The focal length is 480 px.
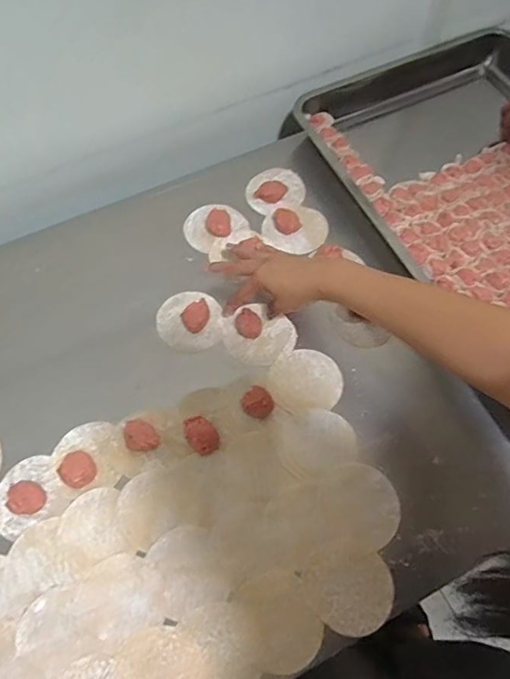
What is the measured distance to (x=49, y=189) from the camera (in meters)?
0.86

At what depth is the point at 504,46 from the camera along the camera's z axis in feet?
2.45

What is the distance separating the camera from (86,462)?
51.9 cm

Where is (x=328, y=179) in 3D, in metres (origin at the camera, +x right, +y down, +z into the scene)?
(0.105, -0.229, 0.688)

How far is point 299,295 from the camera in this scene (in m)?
0.51

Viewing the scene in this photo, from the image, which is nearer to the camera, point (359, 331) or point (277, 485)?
point (277, 485)

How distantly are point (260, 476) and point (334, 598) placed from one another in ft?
0.44

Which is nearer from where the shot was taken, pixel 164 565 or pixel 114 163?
pixel 164 565

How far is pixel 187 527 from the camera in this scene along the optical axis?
49.9 centimetres

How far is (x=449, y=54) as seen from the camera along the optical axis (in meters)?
0.80

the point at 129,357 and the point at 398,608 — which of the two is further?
the point at 129,357

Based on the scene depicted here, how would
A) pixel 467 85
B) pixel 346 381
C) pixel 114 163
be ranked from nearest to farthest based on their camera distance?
pixel 346 381
pixel 467 85
pixel 114 163

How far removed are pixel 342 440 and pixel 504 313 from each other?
0.760 feet

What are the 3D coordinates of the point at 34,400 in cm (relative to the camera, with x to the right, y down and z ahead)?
(-37.8, 10.4, 83.7)

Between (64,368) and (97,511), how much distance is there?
0.41 meters

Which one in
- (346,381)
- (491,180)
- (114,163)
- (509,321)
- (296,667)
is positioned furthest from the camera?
(114,163)

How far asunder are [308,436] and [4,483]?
330 millimetres

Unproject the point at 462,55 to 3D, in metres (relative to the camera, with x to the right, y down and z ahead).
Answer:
(0.343, -0.470, 0.793)

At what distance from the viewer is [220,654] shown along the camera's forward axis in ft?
1.48

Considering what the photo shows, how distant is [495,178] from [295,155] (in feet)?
0.92

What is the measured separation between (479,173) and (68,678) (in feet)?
2.46

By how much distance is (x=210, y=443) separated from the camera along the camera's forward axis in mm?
523

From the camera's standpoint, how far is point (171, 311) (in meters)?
0.61
